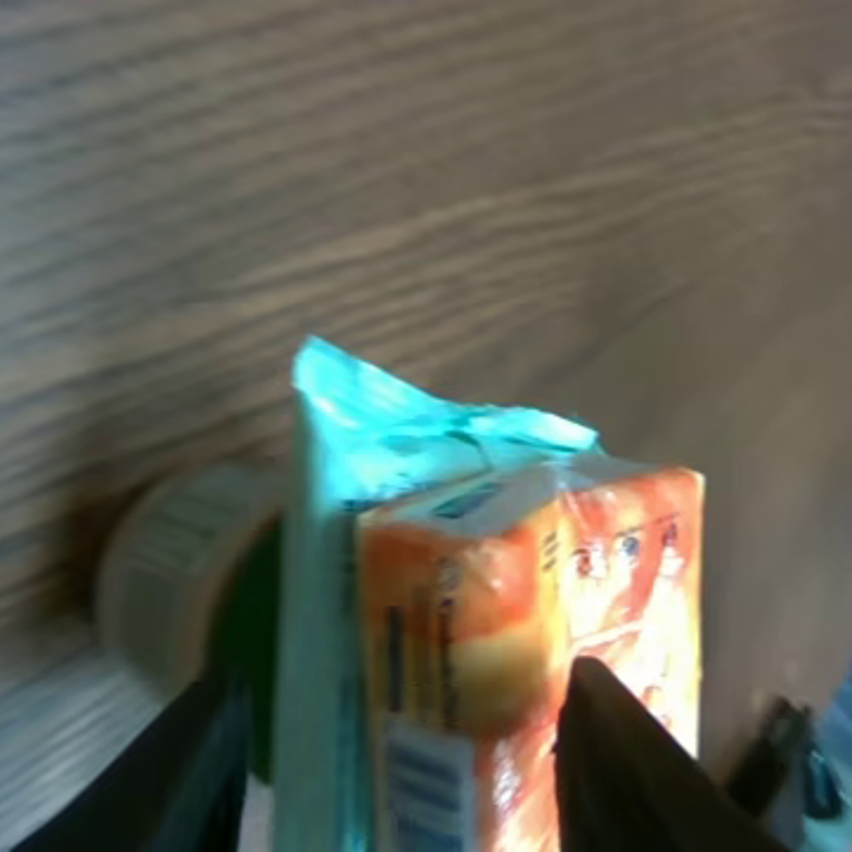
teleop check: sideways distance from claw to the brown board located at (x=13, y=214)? 8.6 centimetres to the left
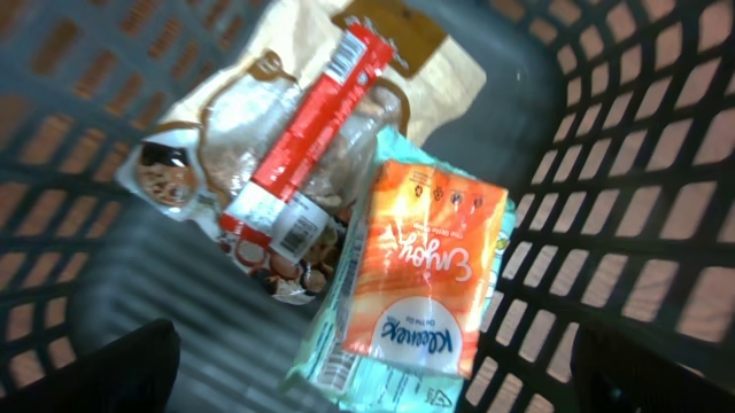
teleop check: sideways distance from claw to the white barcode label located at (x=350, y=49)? 1.1 centimetres to the left
